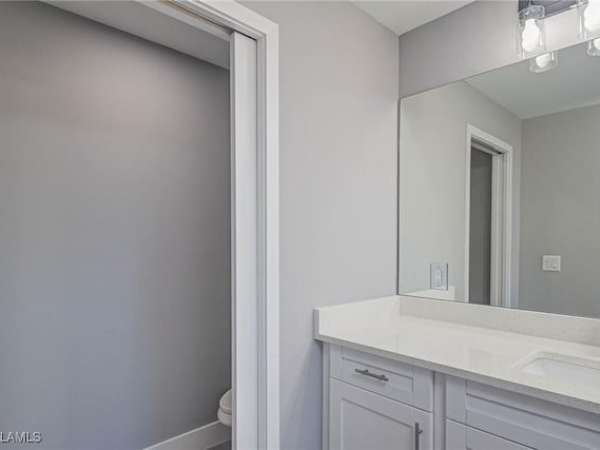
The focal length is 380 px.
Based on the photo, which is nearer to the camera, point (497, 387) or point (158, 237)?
point (497, 387)

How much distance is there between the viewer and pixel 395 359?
1.37 m

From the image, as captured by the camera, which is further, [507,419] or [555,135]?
[555,135]

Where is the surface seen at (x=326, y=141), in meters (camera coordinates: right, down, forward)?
(0.12, -0.38, 1.71)

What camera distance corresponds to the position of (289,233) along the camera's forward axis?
5.08 ft

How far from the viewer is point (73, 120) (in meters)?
1.89

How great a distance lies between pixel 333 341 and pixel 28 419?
145 cm

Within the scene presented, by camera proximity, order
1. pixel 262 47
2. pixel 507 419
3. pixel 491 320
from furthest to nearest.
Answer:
1. pixel 491 320
2. pixel 262 47
3. pixel 507 419

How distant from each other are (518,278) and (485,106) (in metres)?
0.84

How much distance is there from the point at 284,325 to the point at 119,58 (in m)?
1.66

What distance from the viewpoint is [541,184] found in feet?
5.39

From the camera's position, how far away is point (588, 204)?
1.50 meters

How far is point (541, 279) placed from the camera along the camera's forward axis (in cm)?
163

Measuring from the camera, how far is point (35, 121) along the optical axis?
1.78m

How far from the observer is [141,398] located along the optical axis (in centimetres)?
209

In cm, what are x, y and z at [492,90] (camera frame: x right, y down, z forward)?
(92, -64, 177)

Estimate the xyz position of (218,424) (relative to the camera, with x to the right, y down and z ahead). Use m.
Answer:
(-0.52, 1.27, 2.40)

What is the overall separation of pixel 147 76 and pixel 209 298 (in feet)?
4.46

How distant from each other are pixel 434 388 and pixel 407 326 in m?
0.55

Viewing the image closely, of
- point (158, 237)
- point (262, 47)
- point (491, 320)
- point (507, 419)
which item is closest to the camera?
point (507, 419)

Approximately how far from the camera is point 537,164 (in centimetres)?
165

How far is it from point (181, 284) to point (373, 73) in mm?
1614

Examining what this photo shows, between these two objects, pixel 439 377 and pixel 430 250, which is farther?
pixel 430 250
